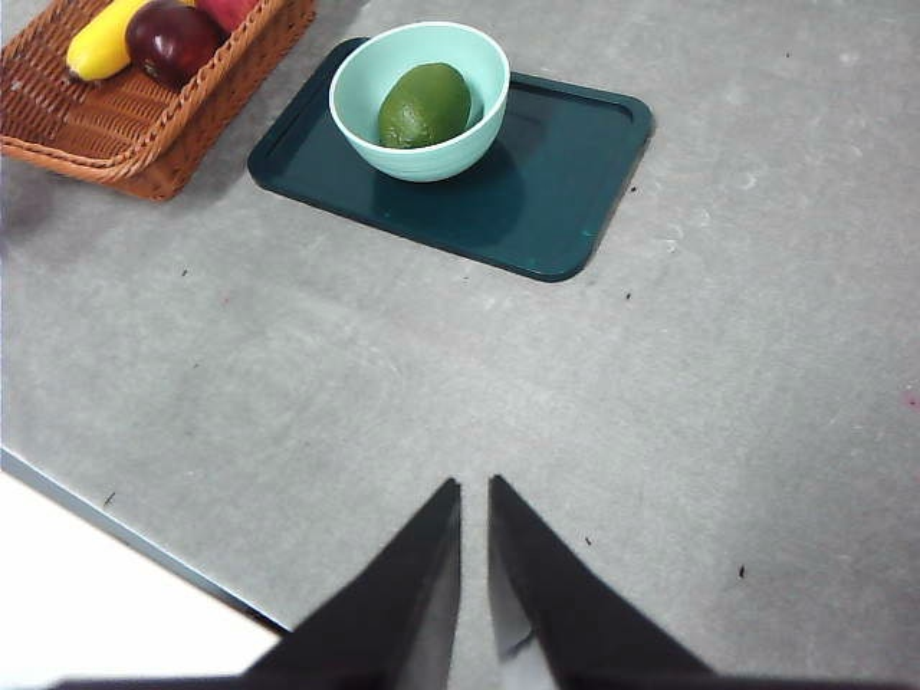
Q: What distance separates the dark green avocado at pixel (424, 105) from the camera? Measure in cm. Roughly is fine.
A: Looks like 41 cm.
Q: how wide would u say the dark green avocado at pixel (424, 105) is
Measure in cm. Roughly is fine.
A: I'd estimate 6 cm.
